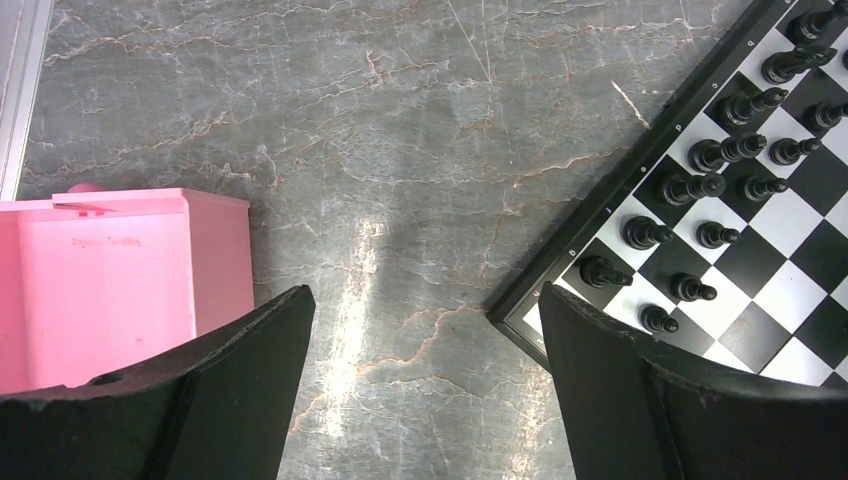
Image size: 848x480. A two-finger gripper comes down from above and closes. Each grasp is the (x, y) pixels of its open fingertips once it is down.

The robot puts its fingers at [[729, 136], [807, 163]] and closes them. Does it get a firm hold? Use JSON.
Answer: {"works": false, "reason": "slips"}

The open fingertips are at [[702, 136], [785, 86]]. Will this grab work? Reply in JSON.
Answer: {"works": false, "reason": "blocked"}

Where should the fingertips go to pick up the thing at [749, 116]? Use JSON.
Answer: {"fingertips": [[698, 79], [786, 138]]}

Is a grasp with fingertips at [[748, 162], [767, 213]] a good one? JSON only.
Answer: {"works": true}

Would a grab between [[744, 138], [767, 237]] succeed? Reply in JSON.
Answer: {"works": false, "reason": "blocked"}

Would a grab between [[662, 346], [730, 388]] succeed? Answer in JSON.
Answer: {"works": false, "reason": "misses"}

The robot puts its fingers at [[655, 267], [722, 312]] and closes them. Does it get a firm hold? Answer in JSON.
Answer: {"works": true}

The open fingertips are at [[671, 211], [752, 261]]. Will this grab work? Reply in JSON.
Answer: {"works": false, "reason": "blocked"}

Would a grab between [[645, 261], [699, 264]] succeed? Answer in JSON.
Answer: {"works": false, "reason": "misses"}

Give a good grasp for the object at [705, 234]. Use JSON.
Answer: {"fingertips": [[683, 245], [741, 223]]}

